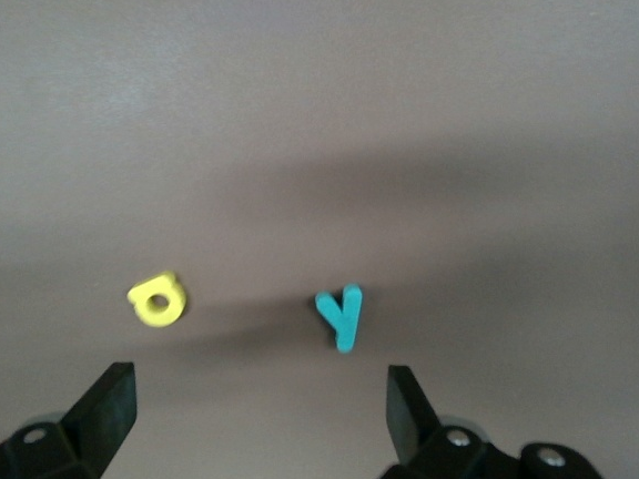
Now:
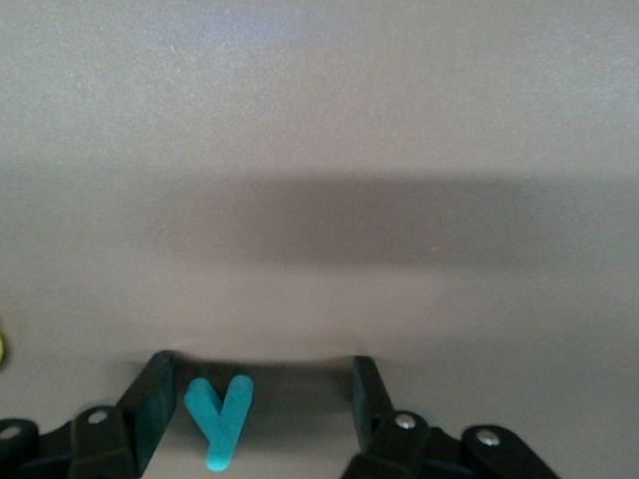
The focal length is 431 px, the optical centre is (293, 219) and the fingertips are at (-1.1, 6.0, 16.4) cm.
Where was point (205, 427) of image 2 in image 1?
[334, 323]
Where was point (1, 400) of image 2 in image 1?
[193, 333]
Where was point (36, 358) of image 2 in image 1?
[209, 300]
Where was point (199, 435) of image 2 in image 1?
[330, 329]
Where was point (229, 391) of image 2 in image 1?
[345, 295]
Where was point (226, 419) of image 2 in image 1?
[347, 315]
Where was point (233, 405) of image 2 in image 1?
[350, 304]
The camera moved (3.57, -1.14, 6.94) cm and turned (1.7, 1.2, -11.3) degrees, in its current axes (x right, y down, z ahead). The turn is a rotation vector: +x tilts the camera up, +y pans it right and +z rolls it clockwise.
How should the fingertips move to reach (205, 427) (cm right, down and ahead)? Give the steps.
Same point in image 1: (334, 323)
Lens distortion: small
Corrected for the turn = (334, 323) rotated by (-1.7, -1.2, 11.3) degrees = (303, 342)
Parallax in x = 303 - 205 = 98 px
Pixels from centre = 303 - 293 = 10 px
Depth = (focal length * move right - pixels from centre * move ahead) / parallax = (431 * 3.57 - 10 * 6.94) / 98 = (1538.67 - 69.4) / 98 = 1469.27 / 98 = 15.0 cm
Right of the camera = (x - centre x) * depth / focal length = (205 - 293) * 15.0 / 431 = -3.1 cm
Down from the camera = (y - centre y) * depth / focal length = (427 - 219) * 15.0 / 431 = 7.2 cm
From the fingertips = (right, down, depth) - fingertips = (-3.1, 7.2, 15.0) - (-1.1, 6.0, 16.4) = (-2.0, 1.2, -1.4) cm
Would closing now pinch that exact spot? maybe
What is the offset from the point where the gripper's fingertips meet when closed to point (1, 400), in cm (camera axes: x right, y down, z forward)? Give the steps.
Same point in image 1: (193, 333)
Lens distortion: small
Corrected for the turn = (193, 333) rotated by (-1.7, -1.2, 11.3) degrees = (161, 324)
Parallax in x = 161 - 1 = 160 px
Pixels from centre = 161 - 293 = -132 px
Depth = (focal length * move right - pixels from centre * move ahead) / parallax = (431 * 3.57 - (-132) * 6.94) / 160 = (1538.67 - (-916.08)) / 160 = 2454.75 / 160 = 15.3 cm
Right of the camera ≈ -10.5 cm
Down from the camera ≈ 6.6 cm
From the fingertips = (right, down, depth) - fingertips = (-10.5, 6.6, 15.3) - (-1.1, 6.0, 16.4) = (-9.4, 0.6, -1.1) cm
Would closing now pinch that exact spot? no
